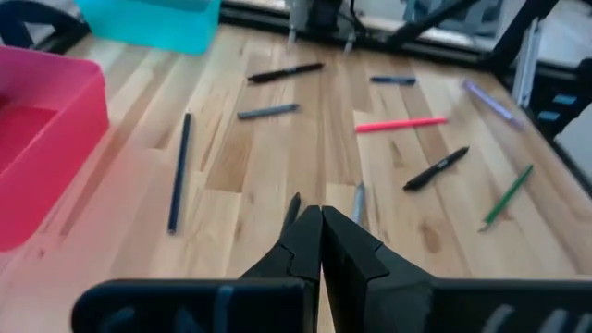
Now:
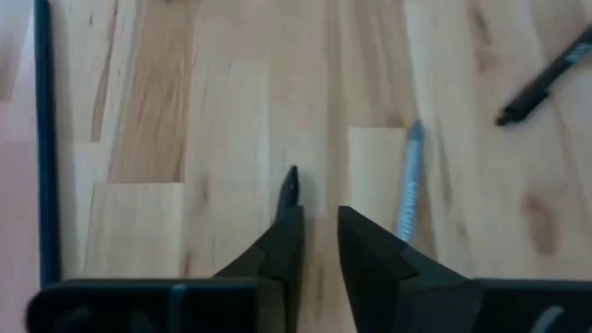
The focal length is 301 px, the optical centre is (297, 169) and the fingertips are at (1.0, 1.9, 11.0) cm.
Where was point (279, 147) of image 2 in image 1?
[291, 186]
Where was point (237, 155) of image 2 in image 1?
[269, 185]
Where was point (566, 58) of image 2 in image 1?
[437, 166]
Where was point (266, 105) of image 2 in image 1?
[286, 167]
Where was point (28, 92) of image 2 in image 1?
[175, 146]
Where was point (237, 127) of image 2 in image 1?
[271, 173]
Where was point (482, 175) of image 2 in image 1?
[396, 211]
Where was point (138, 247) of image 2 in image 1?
[215, 219]
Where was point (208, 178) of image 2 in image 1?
[254, 193]
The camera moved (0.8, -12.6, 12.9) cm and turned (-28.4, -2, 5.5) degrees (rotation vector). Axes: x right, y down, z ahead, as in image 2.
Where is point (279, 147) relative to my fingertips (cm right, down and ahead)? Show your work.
In image 1: (291, 186)
Lens distortion: small
Corrected for the turn = (291, 186) rotated by (28.4, 2, -5.5) degrees = (296, 28)
Disparity in y = 28 - 147 = -119 px
Pixels from centre = 28 - 169 = -141 px
Depth = (focal length * move down - pixels from centre * move ahead) / disparity = (301 * (-12.6) - (-141) * 12.9) / (-119) = (-3792.6 - (-1818.9)) / (-119) = -1973.7 / (-119) = 16.6 cm
Right of the camera = (x - centre x) * depth / focal length = (279 - 297) * 16.6 / 301 = -1.0 cm
Down from the camera = (y - centre y) * depth / focal length = (147 - 169) * 16.6 / 301 = -1.2 cm
From the fingertips = (right, down, depth) - fingertips = (-1.0, -1.2, 16.6) - (1.0, 1.9, 11.0) = (-2.0, -3.1, 5.6) cm
Between the fingers? no
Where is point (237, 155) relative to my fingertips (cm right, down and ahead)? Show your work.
In image 1: (269, 185)
Lens distortion: small
Corrected for the turn = (269, 185) rotated by (28.4, 2, -5.5) degrees = (271, 29)
Disparity in y = 29 - 155 = -126 px
Pixels from centre = 29 - 169 = -140 px
Depth = (focal length * move down - pixels from centre * move ahead) / disparity = (301 * (-12.6) - (-140) * 12.9) / (-126) = (-3792.6 - (-1806)) / (-126) = -1986.6 / (-126) = 15.8 cm
Right of the camera = (x - centre x) * depth / focal length = (237 - 297) * 15.8 / 301 = -3.1 cm
Down from the camera = (y - centre y) * depth / focal length = (155 - 169) * 15.8 / 301 = -0.7 cm
From the fingertips = (right, down, depth) - fingertips = (-3.1, -0.7, 15.8) - (1.0, 1.9, 11.0) = (-4.1, -2.6, 4.8) cm
Between the fingers? no
